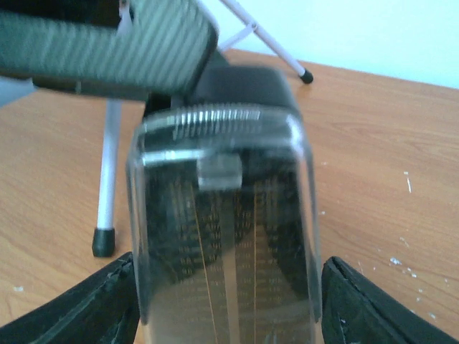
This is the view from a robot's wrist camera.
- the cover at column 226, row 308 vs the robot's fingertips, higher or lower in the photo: lower
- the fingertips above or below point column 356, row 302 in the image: above
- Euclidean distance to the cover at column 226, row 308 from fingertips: 0.9 inches
